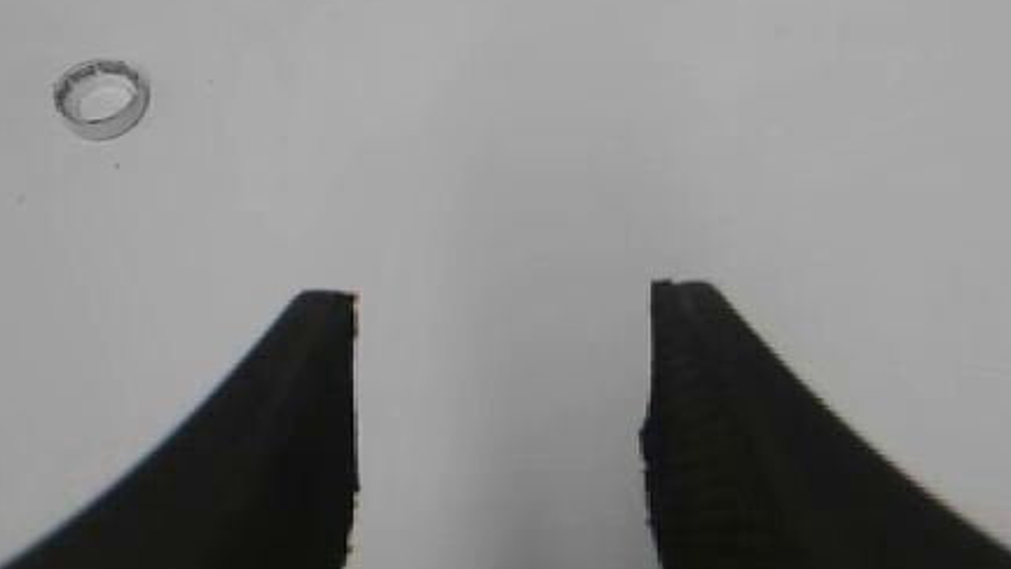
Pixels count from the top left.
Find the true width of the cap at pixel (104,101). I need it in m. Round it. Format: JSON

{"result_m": 0.03}

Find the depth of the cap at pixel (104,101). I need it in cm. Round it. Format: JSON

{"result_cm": 43}

